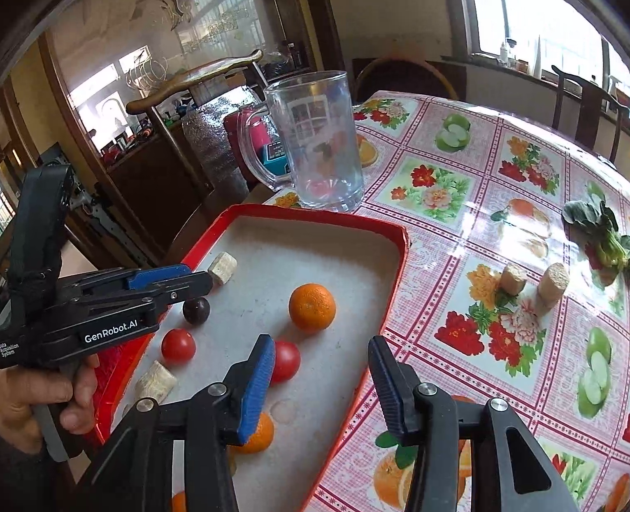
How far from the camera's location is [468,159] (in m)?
0.28

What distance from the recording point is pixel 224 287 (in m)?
0.24

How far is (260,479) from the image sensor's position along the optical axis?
0.12 meters

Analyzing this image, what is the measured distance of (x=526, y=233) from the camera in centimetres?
20.1

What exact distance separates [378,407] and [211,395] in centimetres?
12.0

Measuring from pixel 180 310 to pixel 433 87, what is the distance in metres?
1.65

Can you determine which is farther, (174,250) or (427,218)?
(174,250)

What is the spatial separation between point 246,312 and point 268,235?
0.09 metres

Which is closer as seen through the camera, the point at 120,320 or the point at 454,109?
the point at 120,320

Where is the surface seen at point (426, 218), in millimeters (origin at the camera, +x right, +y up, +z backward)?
(118, 41, -248)

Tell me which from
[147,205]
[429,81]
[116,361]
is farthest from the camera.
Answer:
[429,81]

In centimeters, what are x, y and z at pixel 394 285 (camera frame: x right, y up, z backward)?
(5.8, -2.1, -17.7)

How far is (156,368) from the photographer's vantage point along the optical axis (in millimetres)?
168

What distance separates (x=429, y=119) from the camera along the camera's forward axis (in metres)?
0.32

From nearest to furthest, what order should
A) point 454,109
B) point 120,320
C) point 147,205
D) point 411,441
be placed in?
1. point 411,441
2. point 120,320
3. point 454,109
4. point 147,205

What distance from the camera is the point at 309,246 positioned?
247 millimetres

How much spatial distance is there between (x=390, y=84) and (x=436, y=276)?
1.65m

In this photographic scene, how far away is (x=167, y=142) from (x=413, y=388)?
0.68 meters

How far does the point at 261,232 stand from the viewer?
0.28 metres

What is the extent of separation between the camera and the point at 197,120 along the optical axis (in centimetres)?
52.6

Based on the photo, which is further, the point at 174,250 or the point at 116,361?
the point at 174,250

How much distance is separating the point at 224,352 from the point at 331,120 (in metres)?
0.22

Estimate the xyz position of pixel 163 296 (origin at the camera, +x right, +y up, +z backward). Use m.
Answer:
(-0.097, -0.024, -0.141)
